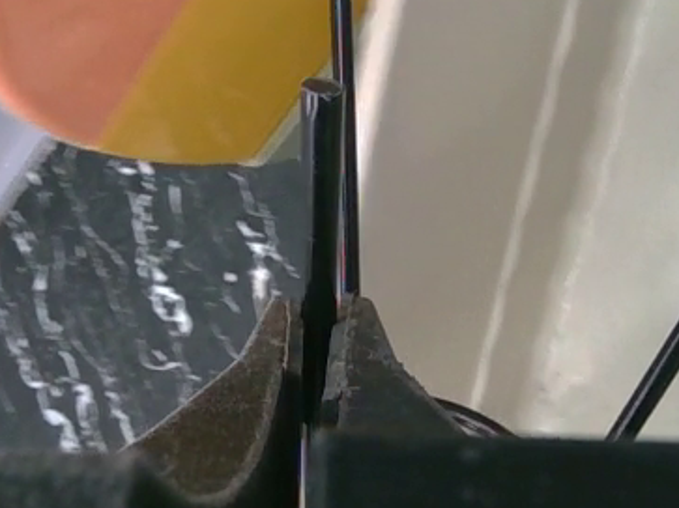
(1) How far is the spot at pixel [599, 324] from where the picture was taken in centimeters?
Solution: About 35.7 centimeters from the camera.
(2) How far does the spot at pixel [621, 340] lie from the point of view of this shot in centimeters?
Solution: Close to 35.1 centimeters.
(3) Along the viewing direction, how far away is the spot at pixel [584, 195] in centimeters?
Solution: I'd estimate 35.8 centimeters.
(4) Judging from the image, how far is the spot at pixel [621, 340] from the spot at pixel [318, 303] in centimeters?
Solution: About 25.4 centimeters.
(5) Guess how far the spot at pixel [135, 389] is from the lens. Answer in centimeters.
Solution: Depth: 57.9 centimeters.
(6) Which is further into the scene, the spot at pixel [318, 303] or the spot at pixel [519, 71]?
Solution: The spot at pixel [519, 71] lies farther out.
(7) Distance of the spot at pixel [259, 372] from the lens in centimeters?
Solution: 10.4 centimeters, roughly.
